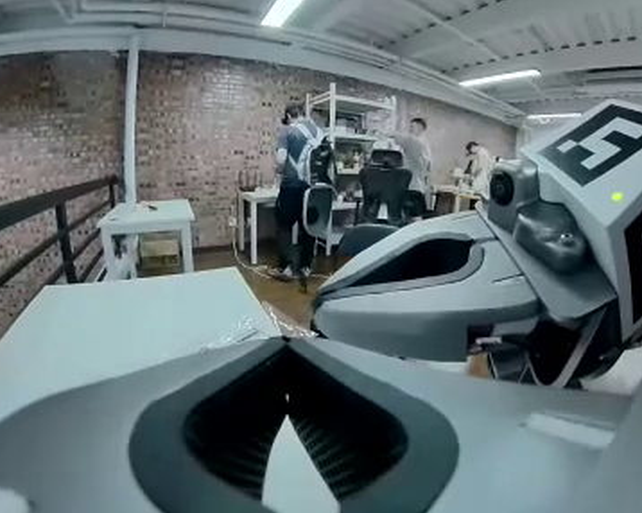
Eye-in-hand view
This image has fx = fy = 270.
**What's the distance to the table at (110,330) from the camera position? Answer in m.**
0.476 m or so.

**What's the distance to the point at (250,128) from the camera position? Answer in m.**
2.803 m or so.

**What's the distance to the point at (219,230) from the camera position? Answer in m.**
3.028 m or so.

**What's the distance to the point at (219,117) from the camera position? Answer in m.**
2.596 m or so.

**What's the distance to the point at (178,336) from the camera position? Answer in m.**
0.508 m or so.

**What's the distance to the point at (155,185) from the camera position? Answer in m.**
2.506 m or so.

